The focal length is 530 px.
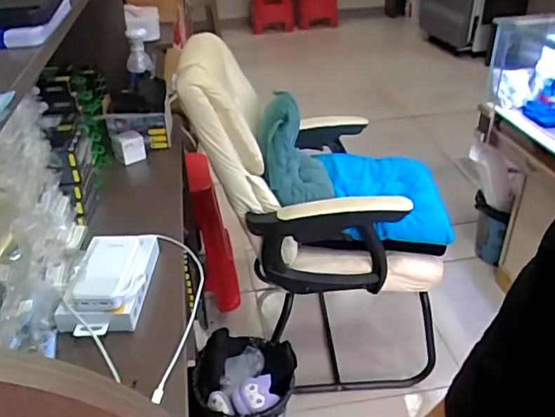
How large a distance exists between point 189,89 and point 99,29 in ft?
0.78

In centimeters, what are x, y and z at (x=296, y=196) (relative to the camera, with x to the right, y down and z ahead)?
(4.9, -3.2, 135.5)

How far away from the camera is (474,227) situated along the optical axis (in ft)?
7.40

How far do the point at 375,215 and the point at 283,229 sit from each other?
0.738 feet

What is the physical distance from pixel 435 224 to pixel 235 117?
582 millimetres

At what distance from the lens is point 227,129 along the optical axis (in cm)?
117.7

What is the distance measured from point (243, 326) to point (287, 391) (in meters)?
0.61

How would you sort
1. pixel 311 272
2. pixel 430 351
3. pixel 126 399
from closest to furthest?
pixel 126 399, pixel 311 272, pixel 430 351

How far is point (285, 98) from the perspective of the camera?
4.839ft

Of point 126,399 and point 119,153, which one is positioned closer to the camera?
point 126,399

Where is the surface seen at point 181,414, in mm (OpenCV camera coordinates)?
(-132, 285, 731)

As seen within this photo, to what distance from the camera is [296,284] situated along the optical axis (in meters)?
1.38

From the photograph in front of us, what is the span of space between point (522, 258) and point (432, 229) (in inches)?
25.86

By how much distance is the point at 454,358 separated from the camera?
1.71m

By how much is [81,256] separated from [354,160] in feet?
3.33

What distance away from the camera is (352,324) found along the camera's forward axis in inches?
76.05

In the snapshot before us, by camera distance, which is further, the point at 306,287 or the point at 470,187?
the point at 470,187

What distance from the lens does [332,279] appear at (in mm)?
1380

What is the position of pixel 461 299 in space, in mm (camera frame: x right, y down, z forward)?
(652, 320, 1870)

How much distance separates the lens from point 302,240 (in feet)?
4.30

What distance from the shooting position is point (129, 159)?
46.11 inches

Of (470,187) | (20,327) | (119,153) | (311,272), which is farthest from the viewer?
(470,187)
